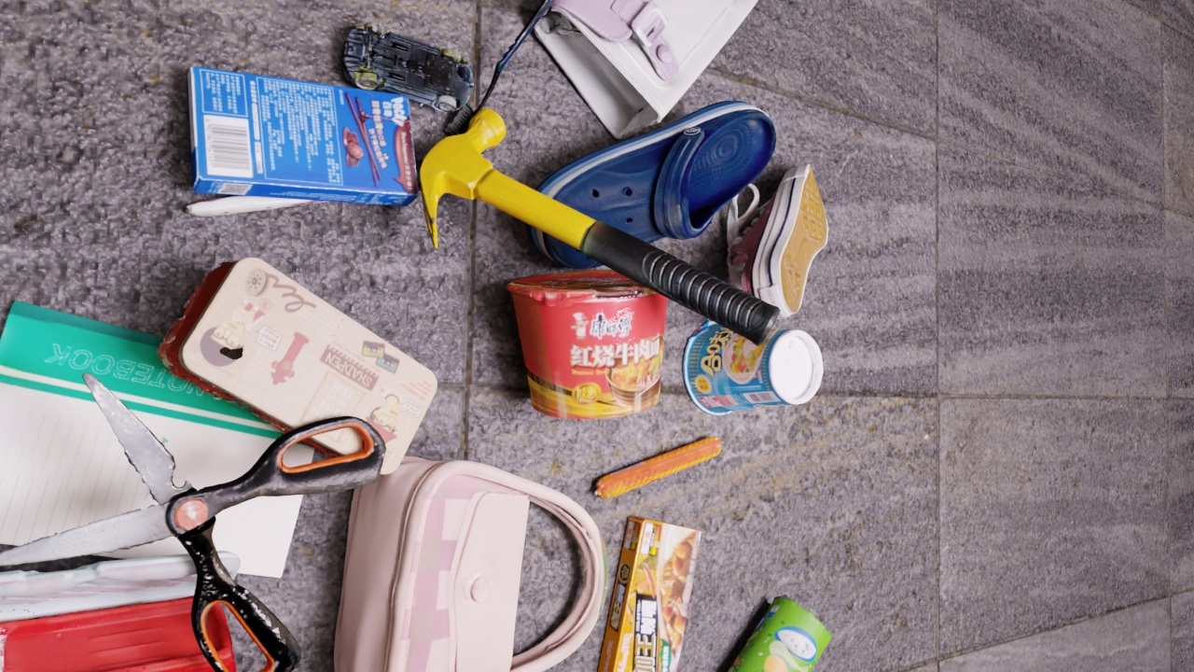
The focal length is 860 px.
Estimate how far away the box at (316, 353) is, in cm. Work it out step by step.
Edges: (188, 302), (420, 426)
True size across the line of sight ≈ 18.4 cm
Size in pixels = √((420 − 188)² + (426 − 302)²) = 263 px
Distance from the camera = focal length × true size / size in pixels = 860 × 18.4 / 263 = 60.2 cm
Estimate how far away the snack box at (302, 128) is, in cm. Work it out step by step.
Edges: (191, 131), (414, 146)
True size across the line of sight ≈ 16.4 cm
Size in pixels = √((414 − 191)² + (146 − 131)²) = 224 px
Distance from the camera = focal length × true size / size in pixels = 860 × 16.4 / 224 = 63.0 cm
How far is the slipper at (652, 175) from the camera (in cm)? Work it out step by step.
Edges: (532, 240), (775, 142)
True size across the line of sight ≈ 23.0 cm
Size in pixels = √((775 − 532)² + (240 − 142)²) = 262 px
Distance from the camera = focal length × true size / size in pixels = 860 × 23.0 / 262 = 75.5 cm
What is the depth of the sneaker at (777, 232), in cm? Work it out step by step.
Edges: (789, 169), (788, 317)
True size across the line of sight ≈ 15.0 cm
Size in pixels = √((789 − 788)² + (317 − 169)²) = 148 px
Distance from the camera = focal length × true size / size in pixels = 860 × 15.0 / 148 = 87.2 cm
